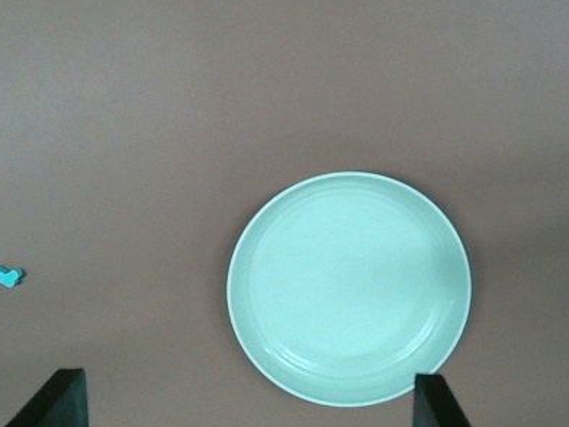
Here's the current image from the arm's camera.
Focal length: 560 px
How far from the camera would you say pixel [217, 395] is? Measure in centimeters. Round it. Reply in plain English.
Around 51 cm.
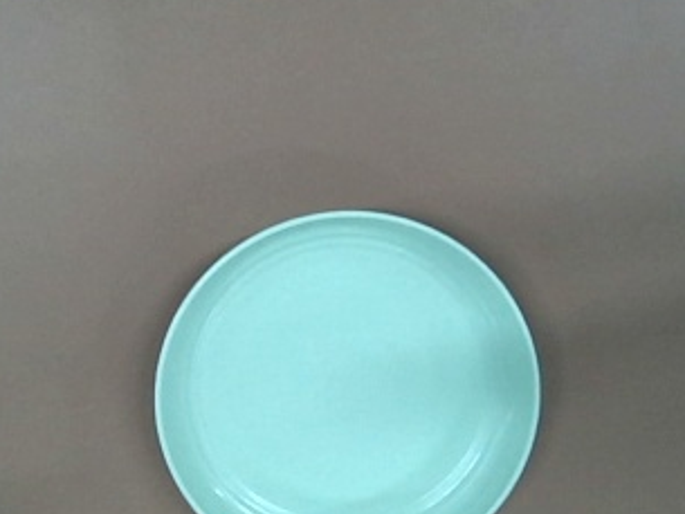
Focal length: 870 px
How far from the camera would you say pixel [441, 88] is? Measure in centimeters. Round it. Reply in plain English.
Around 45 cm.
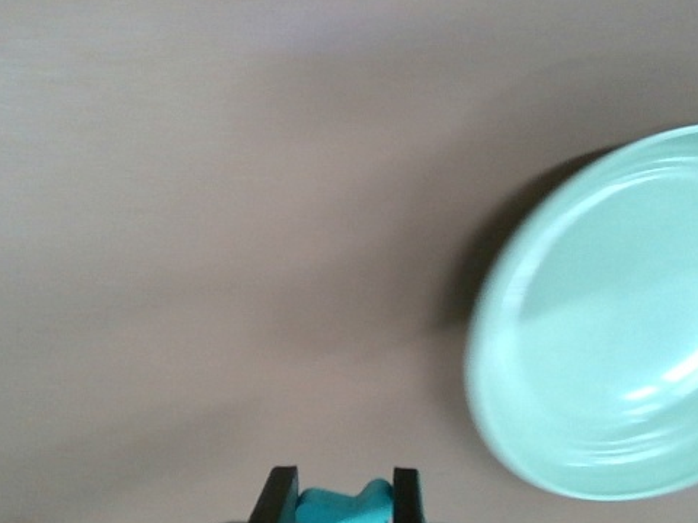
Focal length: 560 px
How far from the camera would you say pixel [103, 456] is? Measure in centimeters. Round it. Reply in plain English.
Around 28 cm.
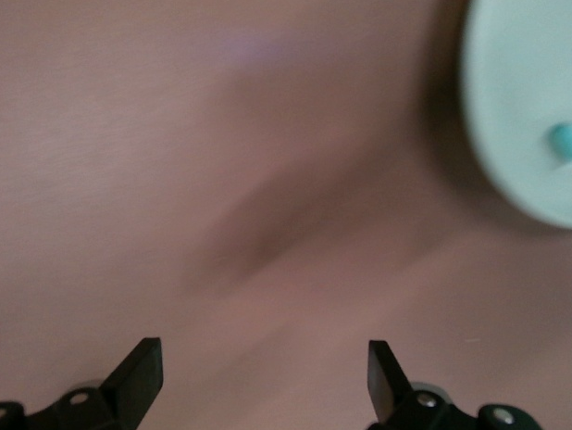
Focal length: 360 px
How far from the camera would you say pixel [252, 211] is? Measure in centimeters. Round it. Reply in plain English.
Around 21 cm.
